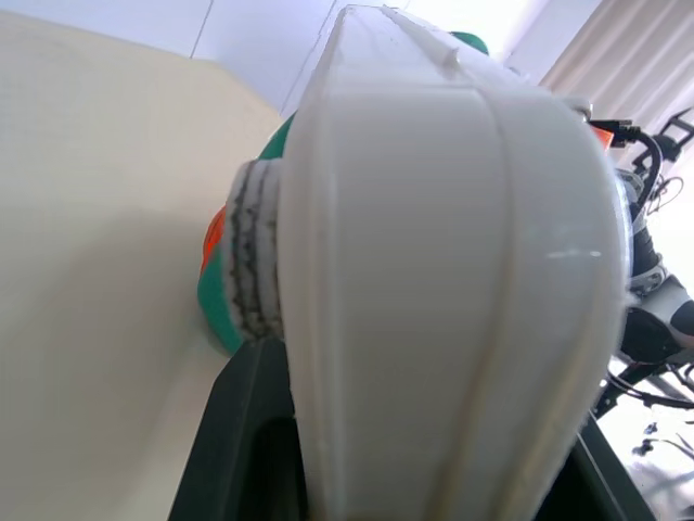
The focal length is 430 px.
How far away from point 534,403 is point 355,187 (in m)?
0.039

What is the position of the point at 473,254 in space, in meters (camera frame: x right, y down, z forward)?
(0.016, -0.001, 0.056)

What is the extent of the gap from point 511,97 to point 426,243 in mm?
29

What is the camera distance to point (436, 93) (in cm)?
6.4

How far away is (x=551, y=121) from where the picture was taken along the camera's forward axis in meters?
0.062

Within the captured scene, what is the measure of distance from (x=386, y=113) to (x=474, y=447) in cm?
5.0

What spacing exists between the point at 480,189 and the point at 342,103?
0.023 m

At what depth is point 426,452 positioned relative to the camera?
0.207ft

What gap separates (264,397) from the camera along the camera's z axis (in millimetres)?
67

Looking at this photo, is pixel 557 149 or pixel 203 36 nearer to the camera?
pixel 557 149

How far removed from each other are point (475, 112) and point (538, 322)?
3.1 cm

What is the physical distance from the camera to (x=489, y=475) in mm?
64

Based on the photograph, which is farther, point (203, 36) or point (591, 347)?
point (203, 36)

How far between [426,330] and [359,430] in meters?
0.018

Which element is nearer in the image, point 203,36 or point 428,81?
point 428,81

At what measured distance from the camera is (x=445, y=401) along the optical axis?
0.197 feet

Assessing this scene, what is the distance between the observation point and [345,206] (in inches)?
2.20

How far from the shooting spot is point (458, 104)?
6.3 centimetres

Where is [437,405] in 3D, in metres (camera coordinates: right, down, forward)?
(0.013, 0.020, 0.060)

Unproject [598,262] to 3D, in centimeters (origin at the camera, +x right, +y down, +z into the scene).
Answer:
(3.3, 0.0, 5.7)

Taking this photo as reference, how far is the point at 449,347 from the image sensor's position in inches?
2.27
